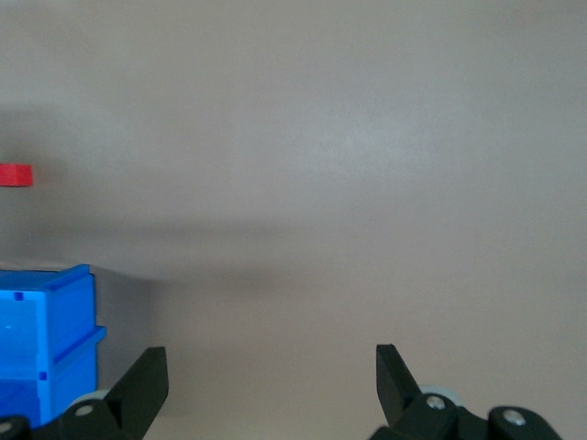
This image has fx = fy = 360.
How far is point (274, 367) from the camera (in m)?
0.650
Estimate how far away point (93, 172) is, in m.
0.615
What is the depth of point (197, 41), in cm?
58.0
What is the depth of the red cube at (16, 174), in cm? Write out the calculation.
Physical size ≈ 4.0 cm
Edges: (16, 163), (16, 187)
Size in the image = 187 - 163 = 24 px
Depth = focal length × physical size / size in the image = 360 × 4.0 / 24 = 60.0 cm
